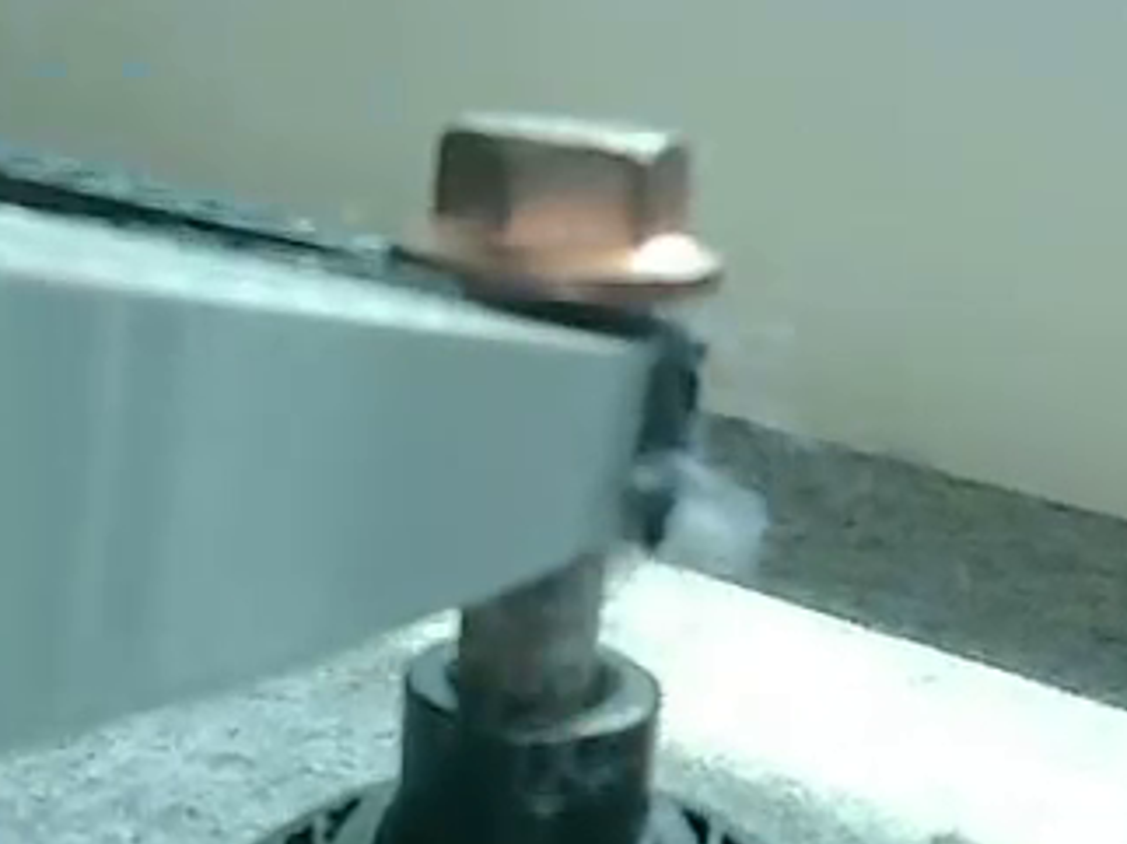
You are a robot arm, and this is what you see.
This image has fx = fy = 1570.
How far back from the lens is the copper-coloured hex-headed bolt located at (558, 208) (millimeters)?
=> 93 mm
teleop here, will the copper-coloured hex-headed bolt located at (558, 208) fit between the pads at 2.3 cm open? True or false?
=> true
